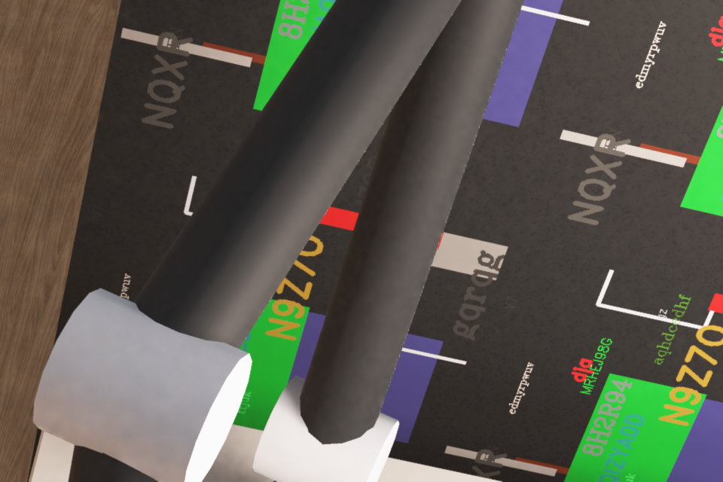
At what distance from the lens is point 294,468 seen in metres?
1.37

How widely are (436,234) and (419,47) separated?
0.27m

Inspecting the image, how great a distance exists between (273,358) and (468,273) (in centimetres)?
18.0

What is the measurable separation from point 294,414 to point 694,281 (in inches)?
14.94

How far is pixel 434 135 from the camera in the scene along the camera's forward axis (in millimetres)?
1227

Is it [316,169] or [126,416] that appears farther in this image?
[316,169]

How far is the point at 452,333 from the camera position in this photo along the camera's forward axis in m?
1.62

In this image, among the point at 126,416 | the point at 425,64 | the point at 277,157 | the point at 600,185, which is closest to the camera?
the point at 126,416

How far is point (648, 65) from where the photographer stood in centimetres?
146.4

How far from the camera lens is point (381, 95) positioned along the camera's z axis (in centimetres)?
100.9

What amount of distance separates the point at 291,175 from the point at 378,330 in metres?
0.35

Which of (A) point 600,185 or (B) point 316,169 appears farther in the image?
(A) point 600,185

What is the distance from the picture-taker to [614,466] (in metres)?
1.70

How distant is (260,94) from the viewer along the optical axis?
1496mm

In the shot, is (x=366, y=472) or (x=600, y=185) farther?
(x=600, y=185)

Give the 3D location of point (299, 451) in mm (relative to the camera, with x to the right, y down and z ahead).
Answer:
(-41, 140, 1362)

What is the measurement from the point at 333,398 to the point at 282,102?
38.5 cm

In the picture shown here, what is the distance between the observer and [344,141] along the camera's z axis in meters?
0.99

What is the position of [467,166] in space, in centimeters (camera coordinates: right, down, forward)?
(7.9, -5.5, 152.5)

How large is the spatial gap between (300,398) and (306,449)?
35mm

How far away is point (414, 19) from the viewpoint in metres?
1.02

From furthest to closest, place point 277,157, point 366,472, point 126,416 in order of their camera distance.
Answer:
point 366,472 > point 277,157 > point 126,416

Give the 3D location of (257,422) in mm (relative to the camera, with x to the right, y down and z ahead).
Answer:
(-86, 151, 1694)
